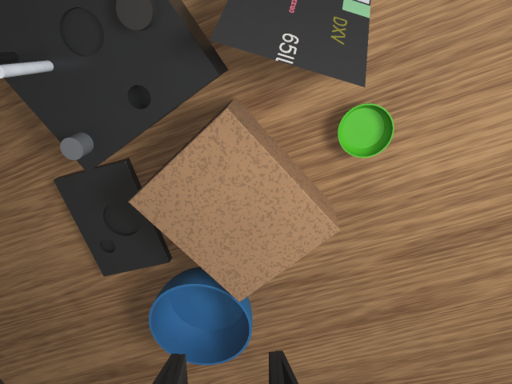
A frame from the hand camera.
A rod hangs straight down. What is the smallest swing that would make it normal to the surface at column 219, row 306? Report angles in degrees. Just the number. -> 0
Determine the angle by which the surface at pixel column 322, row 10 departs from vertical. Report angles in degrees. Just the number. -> 34
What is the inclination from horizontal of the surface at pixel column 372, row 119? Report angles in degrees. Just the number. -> 0
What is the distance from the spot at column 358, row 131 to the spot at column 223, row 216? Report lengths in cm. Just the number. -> 15.1
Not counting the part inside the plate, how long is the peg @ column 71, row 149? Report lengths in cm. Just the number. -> 1.8
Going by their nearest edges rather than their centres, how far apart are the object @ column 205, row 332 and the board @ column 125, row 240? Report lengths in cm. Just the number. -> 1.6
